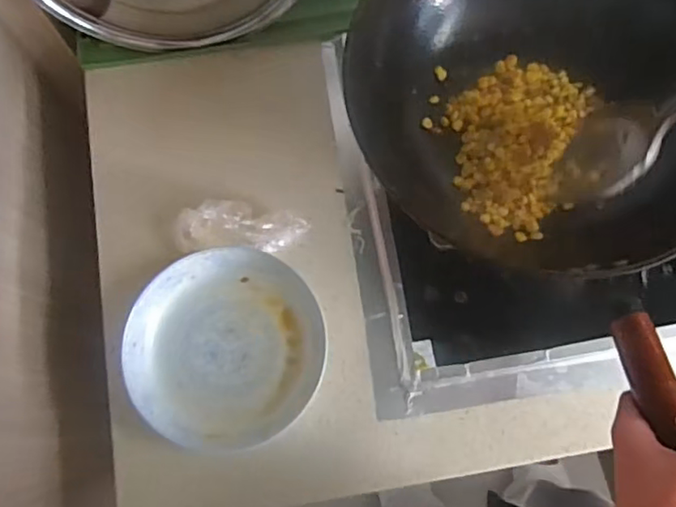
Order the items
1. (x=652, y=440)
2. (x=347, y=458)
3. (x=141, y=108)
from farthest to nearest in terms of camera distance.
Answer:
1. (x=141, y=108)
2. (x=347, y=458)
3. (x=652, y=440)

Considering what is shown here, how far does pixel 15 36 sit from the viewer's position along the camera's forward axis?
0.693 metres

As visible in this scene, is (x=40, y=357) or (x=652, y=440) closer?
(x=652, y=440)

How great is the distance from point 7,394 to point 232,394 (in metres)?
0.206

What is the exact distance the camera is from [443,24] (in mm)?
529

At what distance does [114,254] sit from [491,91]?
43.0cm

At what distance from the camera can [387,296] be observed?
0.619 metres

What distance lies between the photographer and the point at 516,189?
55.6cm

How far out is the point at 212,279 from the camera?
0.615 metres

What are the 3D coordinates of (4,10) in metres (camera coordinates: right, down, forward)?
(-0.375, -0.273, 0.672)

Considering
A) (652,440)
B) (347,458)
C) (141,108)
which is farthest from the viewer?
(141,108)

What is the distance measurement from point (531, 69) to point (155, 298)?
0.446 meters

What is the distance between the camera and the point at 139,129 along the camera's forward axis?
2.268 feet

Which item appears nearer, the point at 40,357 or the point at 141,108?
the point at 40,357

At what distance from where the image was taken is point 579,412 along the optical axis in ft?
1.935

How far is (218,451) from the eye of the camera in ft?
1.899

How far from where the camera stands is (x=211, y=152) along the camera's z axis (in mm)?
701

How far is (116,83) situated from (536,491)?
0.978 meters

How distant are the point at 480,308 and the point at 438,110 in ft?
0.670

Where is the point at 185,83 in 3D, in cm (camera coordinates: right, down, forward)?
(-18.1, -20.2, 70.7)

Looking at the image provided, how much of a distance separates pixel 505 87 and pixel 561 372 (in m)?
0.292

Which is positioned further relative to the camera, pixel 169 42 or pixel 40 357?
pixel 169 42

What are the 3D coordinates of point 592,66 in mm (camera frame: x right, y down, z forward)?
(251, -185, 591)
